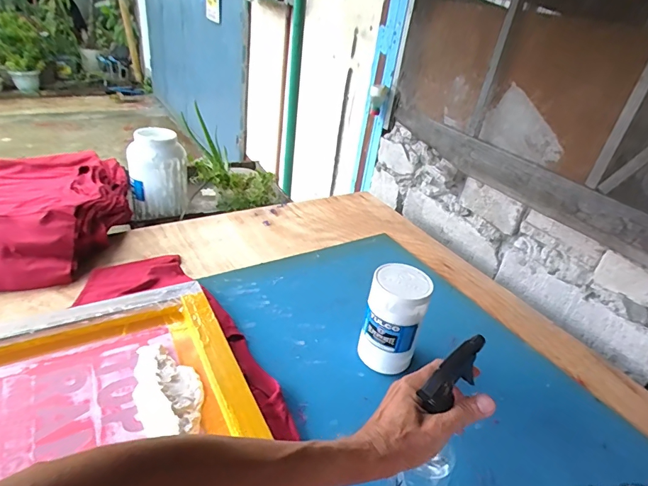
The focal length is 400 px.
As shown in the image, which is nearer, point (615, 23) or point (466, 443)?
point (466, 443)

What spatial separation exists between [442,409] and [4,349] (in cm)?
65.5

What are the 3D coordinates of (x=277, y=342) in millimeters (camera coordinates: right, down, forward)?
(-84, 181, 731)

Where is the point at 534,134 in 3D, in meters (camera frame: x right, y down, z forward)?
(0.545, -0.280, 1.042)

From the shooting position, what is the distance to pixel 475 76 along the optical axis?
116.7 cm

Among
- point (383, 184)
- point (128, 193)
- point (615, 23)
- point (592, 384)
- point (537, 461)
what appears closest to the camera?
point (537, 461)

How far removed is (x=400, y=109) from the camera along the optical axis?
1365 millimetres

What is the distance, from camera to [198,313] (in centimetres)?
71.6

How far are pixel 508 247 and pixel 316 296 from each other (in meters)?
0.58

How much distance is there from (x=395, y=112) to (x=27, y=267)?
3.793ft

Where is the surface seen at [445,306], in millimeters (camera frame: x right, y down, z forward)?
(252, 131, 835)

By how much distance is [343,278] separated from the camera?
89.9 cm

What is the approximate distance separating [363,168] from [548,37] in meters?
0.76

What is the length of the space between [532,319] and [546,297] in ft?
0.57

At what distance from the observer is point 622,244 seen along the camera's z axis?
85.4cm

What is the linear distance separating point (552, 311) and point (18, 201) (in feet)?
4.51

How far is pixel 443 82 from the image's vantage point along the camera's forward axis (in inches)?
49.92

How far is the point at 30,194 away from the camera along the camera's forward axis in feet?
3.50

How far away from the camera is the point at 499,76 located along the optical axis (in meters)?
1.09

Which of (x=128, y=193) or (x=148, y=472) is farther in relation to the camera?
(x=128, y=193)

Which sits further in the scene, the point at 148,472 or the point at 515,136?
the point at 515,136

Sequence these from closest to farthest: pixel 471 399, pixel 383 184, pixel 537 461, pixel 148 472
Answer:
pixel 148 472 < pixel 471 399 < pixel 537 461 < pixel 383 184

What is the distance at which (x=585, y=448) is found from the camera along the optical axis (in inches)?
24.47
